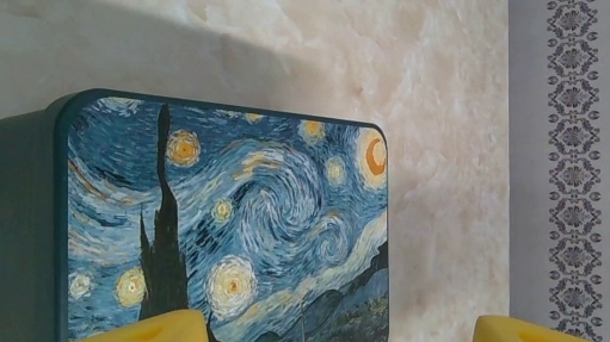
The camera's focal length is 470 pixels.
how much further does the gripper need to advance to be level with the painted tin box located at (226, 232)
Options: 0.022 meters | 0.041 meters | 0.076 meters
0.076 meters
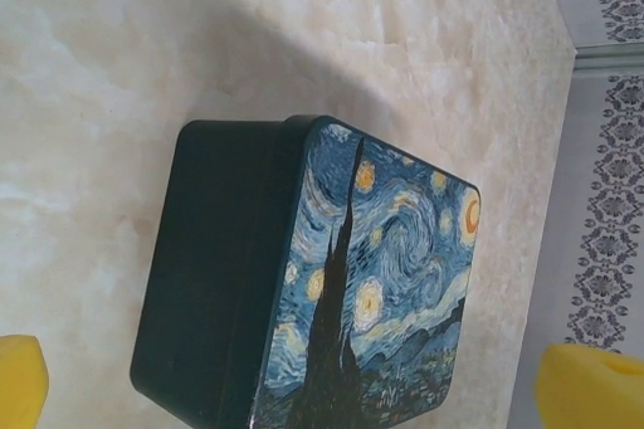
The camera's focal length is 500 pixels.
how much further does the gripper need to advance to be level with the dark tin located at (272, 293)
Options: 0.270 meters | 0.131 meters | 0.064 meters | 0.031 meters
0.064 meters
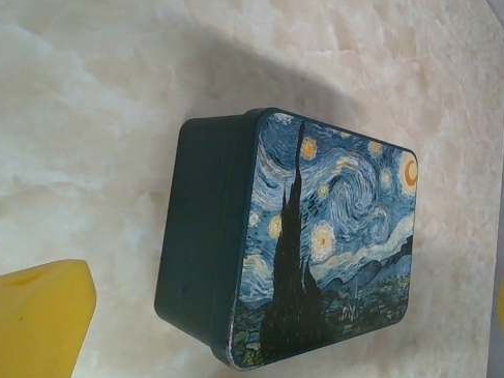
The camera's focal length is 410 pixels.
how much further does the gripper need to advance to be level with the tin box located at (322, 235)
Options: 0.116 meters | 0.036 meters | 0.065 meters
0.116 meters
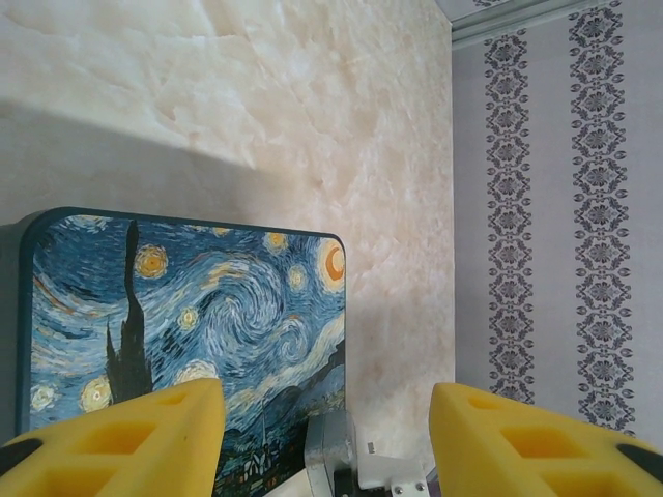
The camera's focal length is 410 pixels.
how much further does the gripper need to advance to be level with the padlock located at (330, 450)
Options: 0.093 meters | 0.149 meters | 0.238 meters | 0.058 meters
0.058 meters
